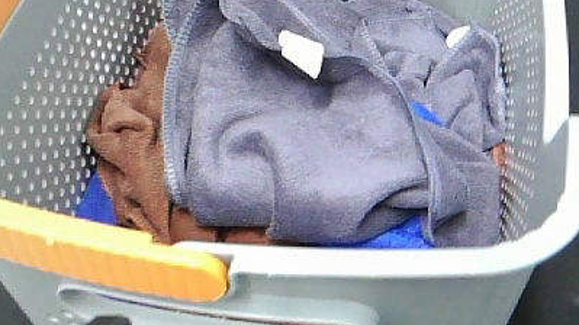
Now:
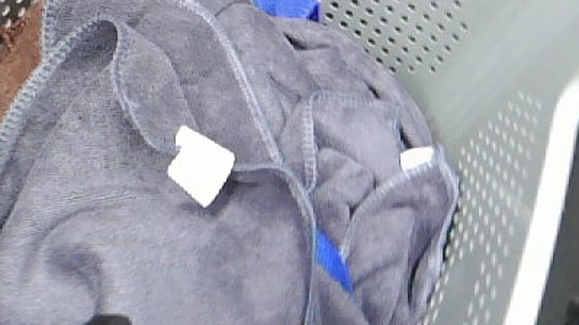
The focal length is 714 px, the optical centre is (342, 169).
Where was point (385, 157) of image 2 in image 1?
[434, 46]
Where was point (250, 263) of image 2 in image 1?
[362, 121]
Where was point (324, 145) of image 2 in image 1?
[386, 51]
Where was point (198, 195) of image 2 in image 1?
[308, 69]
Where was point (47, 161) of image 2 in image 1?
[202, 94]
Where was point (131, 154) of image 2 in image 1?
[253, 83]
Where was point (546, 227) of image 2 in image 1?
out of view
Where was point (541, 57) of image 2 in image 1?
out of view
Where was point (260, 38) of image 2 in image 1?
out of view
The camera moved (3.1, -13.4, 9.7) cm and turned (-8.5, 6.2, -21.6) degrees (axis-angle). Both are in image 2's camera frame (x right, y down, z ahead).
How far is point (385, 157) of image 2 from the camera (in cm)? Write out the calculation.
Match in image 1: (434, 46)
Lens distortion: small
With the camera's turn undone = (434, 46) rotated by (8.5, -6.2, 21.6) degrees = (419, -33)
Shift in y = -33 − 157 = -190 px
Pixels from centre = -33 − 169 = -202 px
Depth = (focal length × move down − pixels from centre × move ahead) / shift = (714 × (-13.4) − (-202) × 9.7) / (-190) = (-9567.6 − (-1959.4)) / (-190) = -7608.2 / (-190) = 40.0 cm
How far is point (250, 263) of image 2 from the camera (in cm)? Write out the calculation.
Match in image 1: (362, 121)
Lens distortion: small
With the camera's turn undone = (362, 121) rotated by (8.5, -6.2, 21.6) degrees = (323, 12)
Shift in y = 12 − 263 = -251 px
Pixels from centre = 12 − 169 = -157 px
Depth = (focal length × move down − pixels from centre × move ahead) / shift = (714 × (-13.4) − (-157) × 9.7) / (-251) = (-9567.6 − (-1522.9)) / (-251) = -8044.7 / (-251) = 32.1 cm
